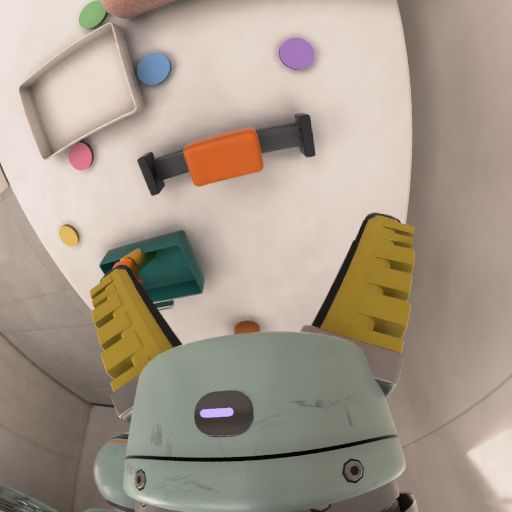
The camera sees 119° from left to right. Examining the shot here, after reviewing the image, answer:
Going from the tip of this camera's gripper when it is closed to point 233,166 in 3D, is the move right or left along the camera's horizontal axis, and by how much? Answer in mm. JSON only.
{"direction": "left", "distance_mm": 23}

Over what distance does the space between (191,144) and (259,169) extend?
8.9 cm

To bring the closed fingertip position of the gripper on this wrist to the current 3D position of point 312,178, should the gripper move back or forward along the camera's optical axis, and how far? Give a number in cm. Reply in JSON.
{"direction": "forward", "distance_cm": 26.9}

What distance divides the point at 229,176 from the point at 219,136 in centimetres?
5.1

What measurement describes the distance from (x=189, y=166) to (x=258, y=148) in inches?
3.37

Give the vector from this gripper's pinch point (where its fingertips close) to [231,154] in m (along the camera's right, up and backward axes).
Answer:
(-0.025, 0.123, -0.155)

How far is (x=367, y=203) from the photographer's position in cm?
41.9

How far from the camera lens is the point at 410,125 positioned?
32.9 centimetres

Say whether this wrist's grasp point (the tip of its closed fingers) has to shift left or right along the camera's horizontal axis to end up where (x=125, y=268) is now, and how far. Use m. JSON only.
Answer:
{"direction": "left", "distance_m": 0.060}

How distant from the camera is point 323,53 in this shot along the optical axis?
26.4 centimetres

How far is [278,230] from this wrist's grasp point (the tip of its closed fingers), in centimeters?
33.2

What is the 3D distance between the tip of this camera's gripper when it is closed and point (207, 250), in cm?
35.2

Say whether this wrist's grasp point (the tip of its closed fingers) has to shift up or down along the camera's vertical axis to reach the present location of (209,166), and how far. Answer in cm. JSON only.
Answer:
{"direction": "up", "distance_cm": 11.1}

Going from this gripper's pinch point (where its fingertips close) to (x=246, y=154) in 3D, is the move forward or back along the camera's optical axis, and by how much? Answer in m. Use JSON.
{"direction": "forward", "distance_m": 0.157}

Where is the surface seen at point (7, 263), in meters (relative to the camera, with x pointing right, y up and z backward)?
(-2.201, -0.066, -1.399)

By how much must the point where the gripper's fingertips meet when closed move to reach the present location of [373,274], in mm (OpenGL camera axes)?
(42, -2, 45)

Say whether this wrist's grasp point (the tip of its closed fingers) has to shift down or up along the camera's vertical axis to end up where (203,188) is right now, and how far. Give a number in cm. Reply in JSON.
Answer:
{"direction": "up", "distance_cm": 11.3}

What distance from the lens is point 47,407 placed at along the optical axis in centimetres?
240.4

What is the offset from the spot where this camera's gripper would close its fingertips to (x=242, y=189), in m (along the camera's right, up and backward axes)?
(-0.018, 0.112, -0.274)

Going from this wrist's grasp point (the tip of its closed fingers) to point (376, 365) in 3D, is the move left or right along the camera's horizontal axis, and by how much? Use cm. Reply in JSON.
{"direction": "right", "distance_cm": 3.2}
